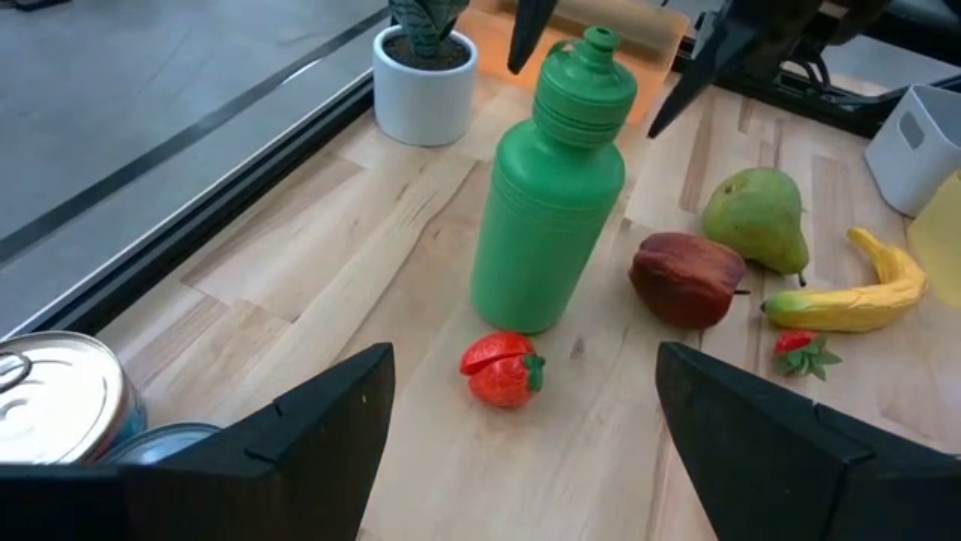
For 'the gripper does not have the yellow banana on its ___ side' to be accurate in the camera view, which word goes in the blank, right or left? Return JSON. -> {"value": "left"}
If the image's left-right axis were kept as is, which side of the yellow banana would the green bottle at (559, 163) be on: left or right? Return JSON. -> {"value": "left"}
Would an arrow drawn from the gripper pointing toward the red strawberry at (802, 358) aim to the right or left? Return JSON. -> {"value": "right"}
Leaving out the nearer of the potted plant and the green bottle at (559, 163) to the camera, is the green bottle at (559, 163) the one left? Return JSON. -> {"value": "no"}
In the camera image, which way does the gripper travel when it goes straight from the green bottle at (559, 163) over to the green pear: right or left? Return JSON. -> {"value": "right"}
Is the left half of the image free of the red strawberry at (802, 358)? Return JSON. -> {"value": "yes"}
